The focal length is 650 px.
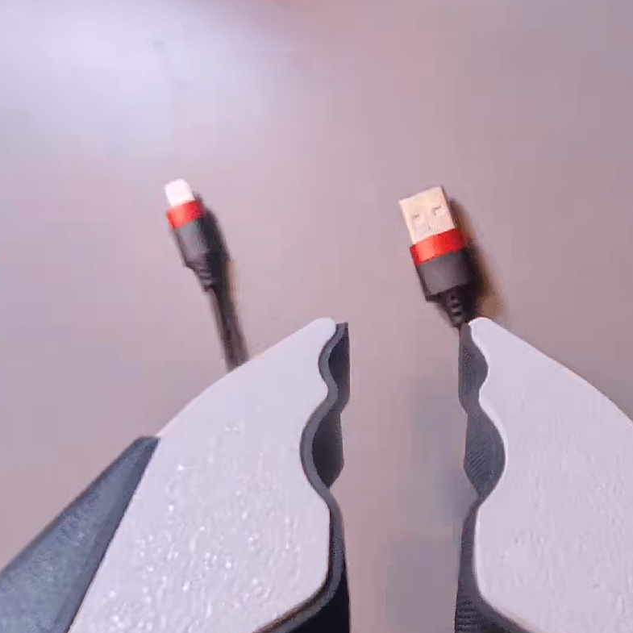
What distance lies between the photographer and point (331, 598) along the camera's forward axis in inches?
2.74

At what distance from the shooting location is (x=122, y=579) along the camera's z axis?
0.244 feet

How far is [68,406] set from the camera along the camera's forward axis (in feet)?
0.66

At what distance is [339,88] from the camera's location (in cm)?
19.0

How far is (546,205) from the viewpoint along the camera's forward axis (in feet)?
0.54

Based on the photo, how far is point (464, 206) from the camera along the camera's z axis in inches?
6.75

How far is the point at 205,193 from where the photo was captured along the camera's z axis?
0.20 m
